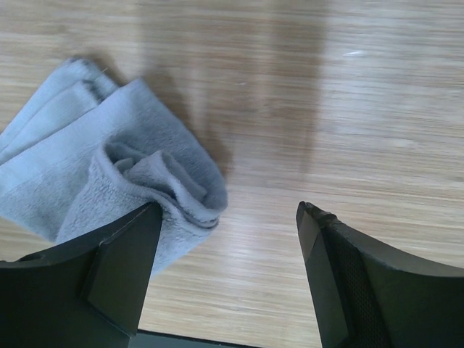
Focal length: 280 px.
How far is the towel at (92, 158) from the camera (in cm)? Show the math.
Real span ≈ 13.7 cm
Endpoints: (6, 128), (225, 206)
Span in the image = √((225 - 6)² + (206 - 128)²) = 232 px
Depth = focal length × real span / span in the image = 280 × 13.7 / 232 = 16.5 cm
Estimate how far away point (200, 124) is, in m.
0.158
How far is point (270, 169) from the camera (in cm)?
16.8
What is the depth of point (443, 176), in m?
0.157
